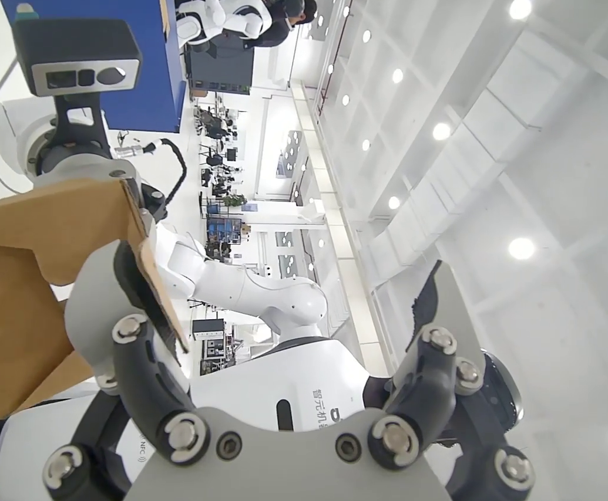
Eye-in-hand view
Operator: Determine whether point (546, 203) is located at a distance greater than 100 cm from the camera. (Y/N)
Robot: Y
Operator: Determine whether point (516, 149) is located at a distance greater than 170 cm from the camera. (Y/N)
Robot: Y
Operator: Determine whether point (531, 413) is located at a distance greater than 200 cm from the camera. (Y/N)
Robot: Y
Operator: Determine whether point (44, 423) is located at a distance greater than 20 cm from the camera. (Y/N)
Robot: Y
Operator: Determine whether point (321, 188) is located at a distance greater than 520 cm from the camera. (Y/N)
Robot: Y
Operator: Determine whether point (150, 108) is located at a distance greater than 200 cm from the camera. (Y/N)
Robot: N
